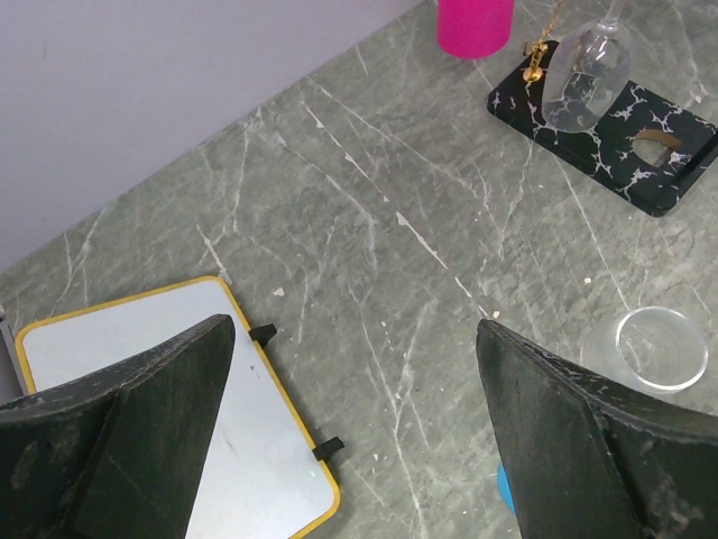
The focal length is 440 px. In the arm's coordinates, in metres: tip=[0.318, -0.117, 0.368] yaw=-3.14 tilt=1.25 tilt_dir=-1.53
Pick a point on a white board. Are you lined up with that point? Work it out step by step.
White board: at (265, 489)
Going straight down, the gripper lands at: (403, 411)
Gap right in the image: about -0.129 m
Gap up in the image: about -0.075 m
Image right, in the arm's axes = (cos(yaw), sin(yaw)) = (cos(-3.14), sin(-3.14)) = (-1.000, -0.002)
Image up, in the arm's axes = (-sin(yaw), cos(yaw)) = (0.002, -1.000)
Move = gap right * image right + gap up * image up = -0.129 * (-1.000, -0.002) + (-0.075) * (0.002, -1.000) = (0.129, 0.075) m
New position = tip + move = (0.318, -0.117) + (0.129, 0.075) = (0.447, -0.042) m
Length of the move = sqrt(0.129^2 + 0.075^2) = 0.149 m
Lined up (within 0.02 m)? 0.149 >= 0.02, so no
